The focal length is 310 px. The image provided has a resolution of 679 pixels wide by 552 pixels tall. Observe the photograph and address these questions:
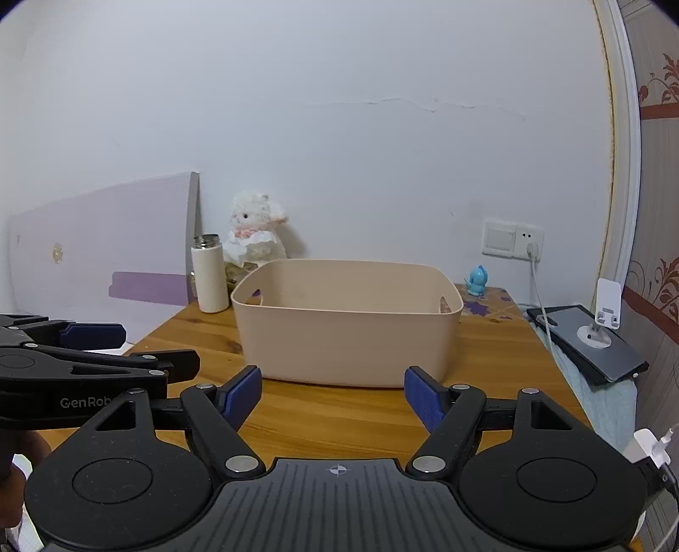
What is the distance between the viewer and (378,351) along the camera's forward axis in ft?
1.204

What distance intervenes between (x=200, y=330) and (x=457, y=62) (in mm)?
830

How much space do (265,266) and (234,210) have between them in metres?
0.295

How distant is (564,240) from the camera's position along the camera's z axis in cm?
68.0

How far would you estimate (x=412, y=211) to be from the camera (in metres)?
0.744

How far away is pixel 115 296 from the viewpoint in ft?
2.938

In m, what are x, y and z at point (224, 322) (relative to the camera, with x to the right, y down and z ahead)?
(-0.216, 0.046, 0.579)

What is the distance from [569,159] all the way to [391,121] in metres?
0.477

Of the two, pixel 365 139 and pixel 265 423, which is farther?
pixel 365 139

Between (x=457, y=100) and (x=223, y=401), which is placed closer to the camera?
(x=223, y=401)

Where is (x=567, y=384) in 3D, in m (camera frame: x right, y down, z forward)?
(0.352, 0.132, 0.382)

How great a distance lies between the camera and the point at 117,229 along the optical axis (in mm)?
840

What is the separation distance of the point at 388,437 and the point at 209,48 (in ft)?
3.350

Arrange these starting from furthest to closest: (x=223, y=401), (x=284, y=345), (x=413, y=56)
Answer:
(x=413, y=56)
(x=284, y=345)
(x=223, y=401)

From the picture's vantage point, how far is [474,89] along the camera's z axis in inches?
23.28

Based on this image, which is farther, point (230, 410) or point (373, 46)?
point (373, 46)

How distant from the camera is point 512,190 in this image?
2.192 ft

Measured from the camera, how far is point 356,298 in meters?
0.552

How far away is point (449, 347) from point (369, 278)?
0.206 meters

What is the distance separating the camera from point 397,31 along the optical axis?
1.852ft

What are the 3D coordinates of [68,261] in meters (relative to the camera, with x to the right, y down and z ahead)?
(-1.073, -0.147, 0.922)

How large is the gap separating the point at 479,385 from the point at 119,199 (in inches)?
43.16

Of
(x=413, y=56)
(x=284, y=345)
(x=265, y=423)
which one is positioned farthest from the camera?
(x=413, y=56)
